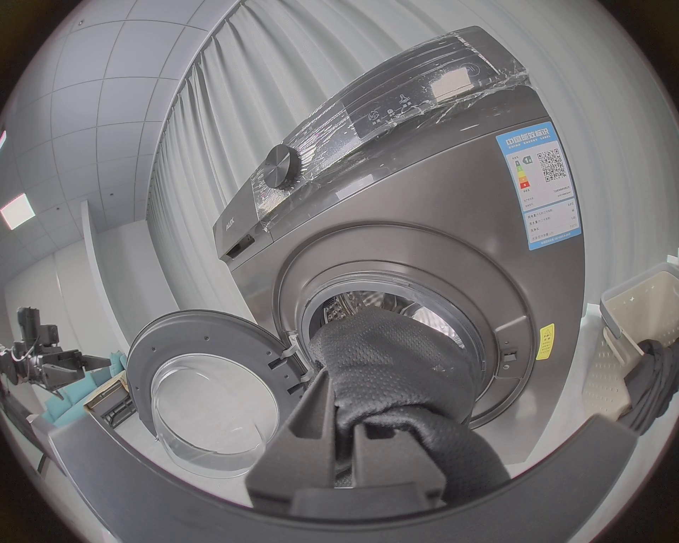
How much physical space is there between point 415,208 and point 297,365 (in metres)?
0.40

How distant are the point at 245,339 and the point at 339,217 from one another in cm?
30.4

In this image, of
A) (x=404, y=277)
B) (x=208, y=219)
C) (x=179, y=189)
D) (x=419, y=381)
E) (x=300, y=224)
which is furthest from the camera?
(x=179, y=189)

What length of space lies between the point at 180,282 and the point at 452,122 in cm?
350.7

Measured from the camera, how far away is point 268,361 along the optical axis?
351 millimetres

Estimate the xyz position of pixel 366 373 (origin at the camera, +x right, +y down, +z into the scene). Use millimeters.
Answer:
(11, 42, 69)

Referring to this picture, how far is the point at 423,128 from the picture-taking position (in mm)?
137

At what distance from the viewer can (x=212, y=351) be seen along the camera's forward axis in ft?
1.02

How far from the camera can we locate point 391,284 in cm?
22.3

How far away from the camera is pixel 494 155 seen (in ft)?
0.39

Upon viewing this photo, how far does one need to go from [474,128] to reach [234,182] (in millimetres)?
1276

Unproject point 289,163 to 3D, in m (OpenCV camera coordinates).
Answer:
(-0.064, -0.134, 0.205)

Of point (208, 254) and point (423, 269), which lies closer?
point (423, 269)

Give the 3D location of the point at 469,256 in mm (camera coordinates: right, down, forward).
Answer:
(135, -15, 167)

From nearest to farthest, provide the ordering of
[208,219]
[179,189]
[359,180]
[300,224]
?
[359,180]
[300,224]
[208,219]
[179,189]

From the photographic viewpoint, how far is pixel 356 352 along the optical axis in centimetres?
8.0

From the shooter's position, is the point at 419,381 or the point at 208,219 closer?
the point at 419,381

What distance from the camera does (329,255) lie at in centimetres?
26.1

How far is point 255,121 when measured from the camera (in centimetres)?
79.3

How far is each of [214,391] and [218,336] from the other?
0.13 metres

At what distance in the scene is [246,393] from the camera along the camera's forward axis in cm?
33.0

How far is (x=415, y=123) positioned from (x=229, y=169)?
1290 millimetres

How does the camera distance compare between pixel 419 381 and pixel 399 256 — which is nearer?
pixel 419 381
